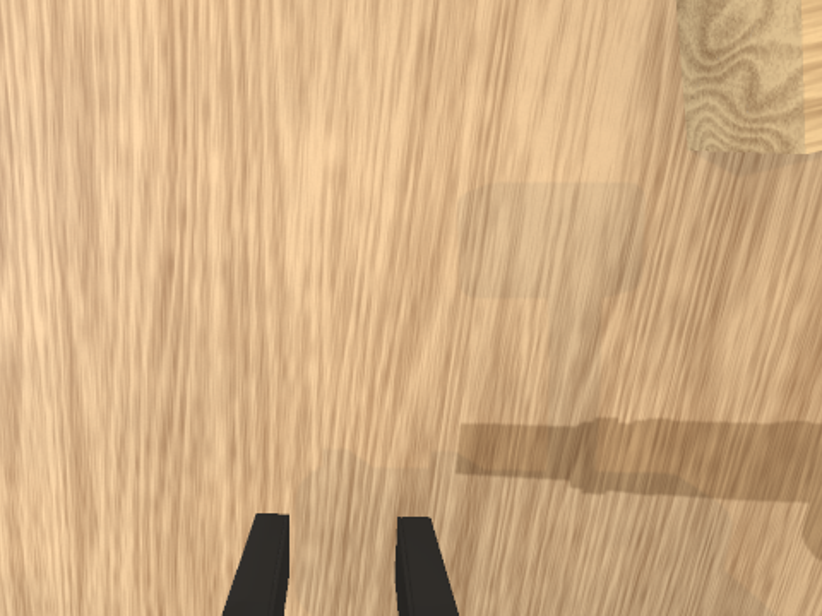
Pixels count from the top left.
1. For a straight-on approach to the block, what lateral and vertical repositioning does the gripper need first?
right: 9.6 centimetres / up: 11.2 centimetres
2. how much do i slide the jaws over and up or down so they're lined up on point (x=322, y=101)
left: 0.6 centimetres / up: 10.8 centimetres
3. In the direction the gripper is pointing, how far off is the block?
1.3 centimetres
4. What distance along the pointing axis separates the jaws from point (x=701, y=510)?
5.3 centimetres
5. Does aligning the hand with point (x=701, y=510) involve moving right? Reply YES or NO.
YES
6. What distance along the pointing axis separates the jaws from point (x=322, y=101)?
5.3 centimetres
